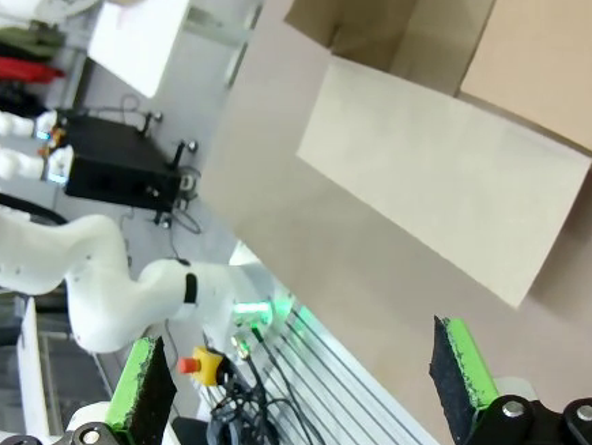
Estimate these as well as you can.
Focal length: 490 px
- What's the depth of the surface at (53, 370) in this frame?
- In camera coordinates, the surface at (53, 370) has a depth of 3.10 metres.
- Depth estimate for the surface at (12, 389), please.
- By my estimate, the surface at (12, 389) is 3.20 metres from the camera.
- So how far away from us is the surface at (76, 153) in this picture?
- The surface at (76, 153) sits 2.38 metres from the camera.
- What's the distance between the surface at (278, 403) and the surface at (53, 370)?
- The surface at (53, 370) lies at a distance from the surface at (278, 403) of about 2.84 metres.
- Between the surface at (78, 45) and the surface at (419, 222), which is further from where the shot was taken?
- In terms of distance to the camera, between the surface at (419, 222) and the surface at (78, 45) the larger belongs to the surface at (78, 45).
